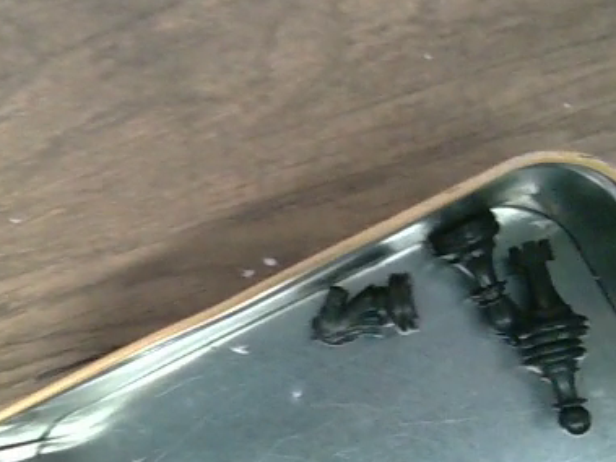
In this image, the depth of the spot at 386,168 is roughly 8 in.
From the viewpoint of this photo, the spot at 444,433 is 7 in away.
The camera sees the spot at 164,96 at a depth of 9 in.
